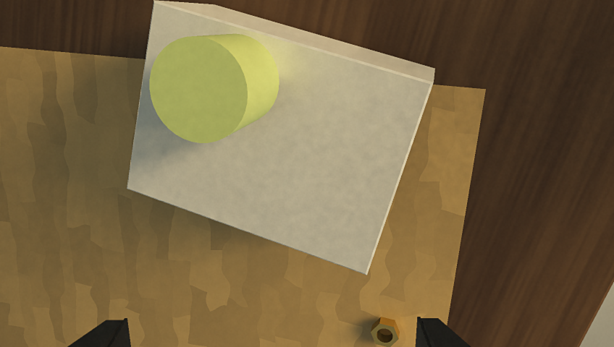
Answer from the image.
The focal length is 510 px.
The distance between the camera and pixel (580,95) comes out to 8.5 in.
From the camera's viewpoint, the farther of the nut at (382,337) and the cylinder at (213,85) is the nut.
From the viewpoint of this photo, pixel (333,288) is 10.7 in away.
